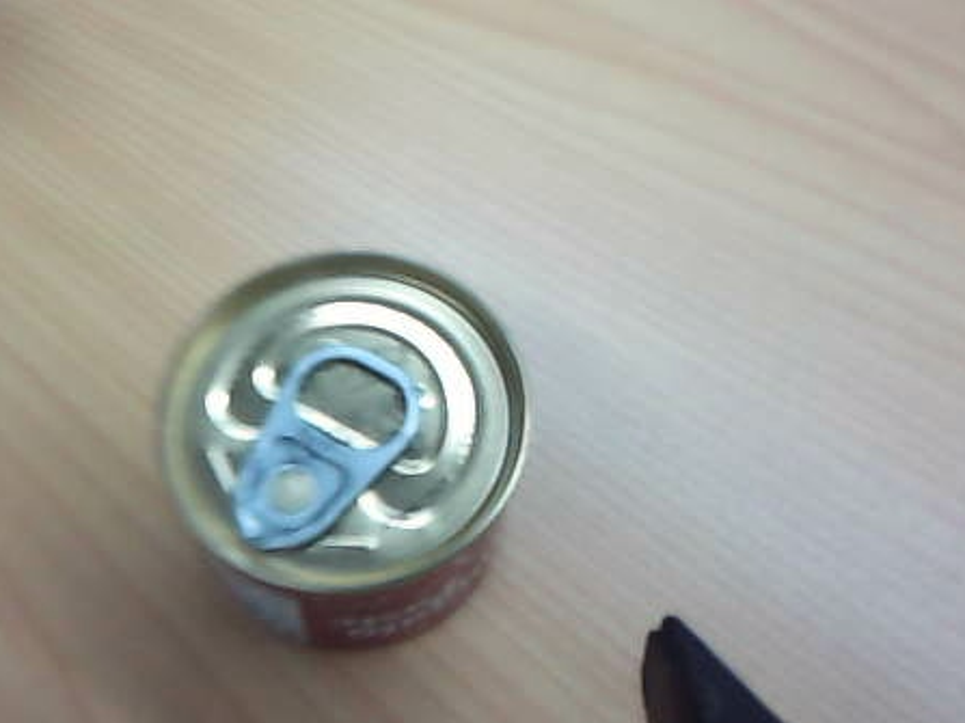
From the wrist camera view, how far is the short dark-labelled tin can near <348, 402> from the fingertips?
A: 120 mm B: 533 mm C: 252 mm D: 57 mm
D
